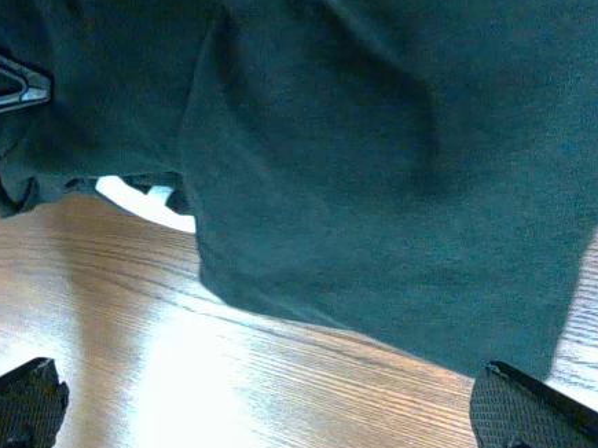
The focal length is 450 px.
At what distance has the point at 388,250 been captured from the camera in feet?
0.65

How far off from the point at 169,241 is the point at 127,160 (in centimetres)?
5.4

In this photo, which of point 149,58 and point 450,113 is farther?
point 149,58

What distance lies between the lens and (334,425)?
9.50 inches

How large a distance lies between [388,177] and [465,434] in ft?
0.41

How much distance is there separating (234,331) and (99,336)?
122 mm

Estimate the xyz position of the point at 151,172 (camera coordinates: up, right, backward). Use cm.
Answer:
(2.9, -8.2, -24.2)

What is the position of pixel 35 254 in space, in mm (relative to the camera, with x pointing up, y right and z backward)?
(-24, -201, -325)

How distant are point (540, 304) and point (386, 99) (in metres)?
0.10

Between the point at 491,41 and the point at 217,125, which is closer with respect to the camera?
the point at 491,41

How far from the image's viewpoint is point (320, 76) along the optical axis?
0.631 feet

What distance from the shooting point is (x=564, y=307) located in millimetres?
181

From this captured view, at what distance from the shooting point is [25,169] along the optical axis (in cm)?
24.9

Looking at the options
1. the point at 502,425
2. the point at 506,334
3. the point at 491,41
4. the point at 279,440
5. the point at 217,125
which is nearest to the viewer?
the point at 502,425

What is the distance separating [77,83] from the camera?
236mm

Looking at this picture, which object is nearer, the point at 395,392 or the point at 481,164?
the point at 481,164

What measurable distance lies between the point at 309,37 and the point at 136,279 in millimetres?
184

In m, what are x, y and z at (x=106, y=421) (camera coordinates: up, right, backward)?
(-0.152, -0.148, -0.333)

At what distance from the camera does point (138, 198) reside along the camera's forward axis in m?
0.25

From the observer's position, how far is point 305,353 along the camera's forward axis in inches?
9.40

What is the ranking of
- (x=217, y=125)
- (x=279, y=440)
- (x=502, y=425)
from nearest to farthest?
(x=502, y=425) < (x=217, y=125) < (x=279, y=440)

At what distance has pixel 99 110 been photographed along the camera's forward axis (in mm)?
236

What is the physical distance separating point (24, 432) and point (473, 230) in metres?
0.16
